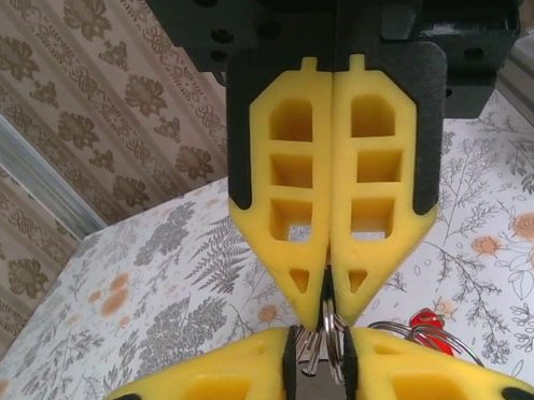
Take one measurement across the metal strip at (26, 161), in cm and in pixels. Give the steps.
Real size: about 5.6 cm
Edges: (11, 176), (36, 152)
Size in pixels = sqrt((36 - 11)^2 + (176 - 152)^2) = 35 px
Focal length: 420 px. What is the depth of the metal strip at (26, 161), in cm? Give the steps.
Distance from the camera = focal length * real size / size in pixels = 420 * 5.6 / 35 = 67.2 cm
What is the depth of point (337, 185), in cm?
9.9
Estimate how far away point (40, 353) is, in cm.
51.4
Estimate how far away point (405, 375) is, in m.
0.070
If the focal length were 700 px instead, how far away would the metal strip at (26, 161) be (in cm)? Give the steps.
Distance from the camera = focal length * real size / size in pixels = 700 * 5.6 / 35 = 112.0 cm
